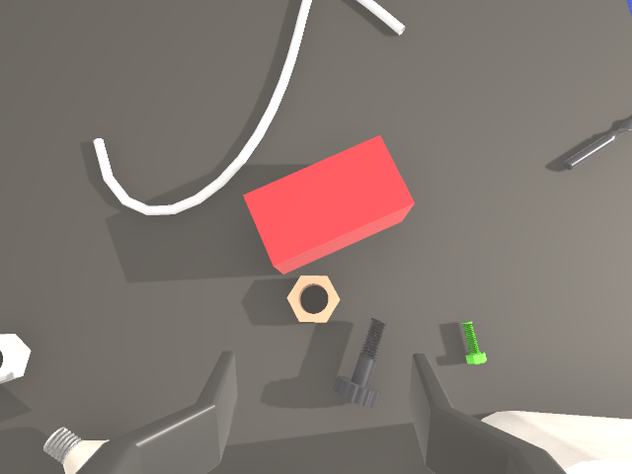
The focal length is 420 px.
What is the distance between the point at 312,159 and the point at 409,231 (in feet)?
0.245

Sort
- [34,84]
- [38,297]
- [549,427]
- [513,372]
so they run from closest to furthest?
[549,427], [513,372], [38,297], [34,84]

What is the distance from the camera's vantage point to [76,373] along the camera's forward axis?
0.247m

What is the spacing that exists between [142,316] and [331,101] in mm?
177

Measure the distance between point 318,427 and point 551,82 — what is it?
0.832ft

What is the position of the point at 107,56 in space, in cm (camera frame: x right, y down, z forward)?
(-14.1, -12.2, 28.5)

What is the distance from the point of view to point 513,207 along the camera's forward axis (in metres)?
0.253

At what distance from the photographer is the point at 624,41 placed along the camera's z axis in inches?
10.62

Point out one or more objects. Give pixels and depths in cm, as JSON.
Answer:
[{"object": "bulb", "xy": [70, 449], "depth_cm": 21.9}, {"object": "block", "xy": [329, 204], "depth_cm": 21.5}, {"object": "bolt", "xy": [362, 371], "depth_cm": 22.3}, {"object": "nut", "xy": [296, 298], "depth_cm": 23.5}]

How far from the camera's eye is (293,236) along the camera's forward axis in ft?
0.699

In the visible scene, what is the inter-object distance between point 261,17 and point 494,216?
20.1 cm

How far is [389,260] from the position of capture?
25.1 cm

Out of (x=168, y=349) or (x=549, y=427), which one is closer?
(x=549, y=427)

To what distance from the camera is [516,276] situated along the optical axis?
245 millimetres

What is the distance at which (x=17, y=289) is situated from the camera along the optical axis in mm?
258

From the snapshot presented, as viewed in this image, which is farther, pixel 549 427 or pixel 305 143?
pixel 305 143

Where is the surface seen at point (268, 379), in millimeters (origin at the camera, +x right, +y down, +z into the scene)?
(-27, 82, 241)

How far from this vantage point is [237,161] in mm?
260
